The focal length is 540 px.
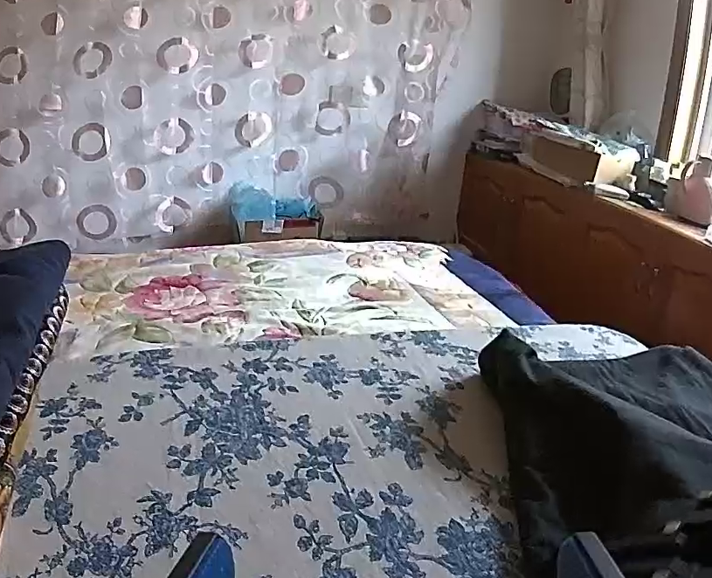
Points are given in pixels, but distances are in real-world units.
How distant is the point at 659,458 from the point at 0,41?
6.984ft

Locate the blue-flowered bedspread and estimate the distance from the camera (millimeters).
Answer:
[320,485], 276 millimeters

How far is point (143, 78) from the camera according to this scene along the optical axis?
175.0 cm

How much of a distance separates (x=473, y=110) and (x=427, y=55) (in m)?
0.331

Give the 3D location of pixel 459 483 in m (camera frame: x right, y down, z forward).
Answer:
(0.059, 0.109, 0.287)

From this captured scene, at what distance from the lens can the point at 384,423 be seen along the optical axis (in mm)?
336

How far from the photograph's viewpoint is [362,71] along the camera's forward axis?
79.77 inches

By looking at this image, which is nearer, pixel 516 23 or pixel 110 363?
pixel 110 363

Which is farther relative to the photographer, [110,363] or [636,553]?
[110,363]

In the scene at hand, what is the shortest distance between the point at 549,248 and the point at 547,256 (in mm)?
31

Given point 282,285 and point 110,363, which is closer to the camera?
point 110,363

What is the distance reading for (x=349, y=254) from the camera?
150.2 centimetres

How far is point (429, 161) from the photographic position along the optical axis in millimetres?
2262

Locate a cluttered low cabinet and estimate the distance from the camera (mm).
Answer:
(669, 258), 1406 mm

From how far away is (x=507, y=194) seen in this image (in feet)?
6.873

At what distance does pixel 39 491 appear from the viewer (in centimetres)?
24.2

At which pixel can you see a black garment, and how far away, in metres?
[636,440], 0.277 metres

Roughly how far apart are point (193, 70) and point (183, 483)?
186.8 cm

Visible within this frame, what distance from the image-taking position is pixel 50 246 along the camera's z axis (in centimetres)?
34.6

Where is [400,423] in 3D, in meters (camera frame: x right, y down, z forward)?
(0.028, 0.086, 0.339)
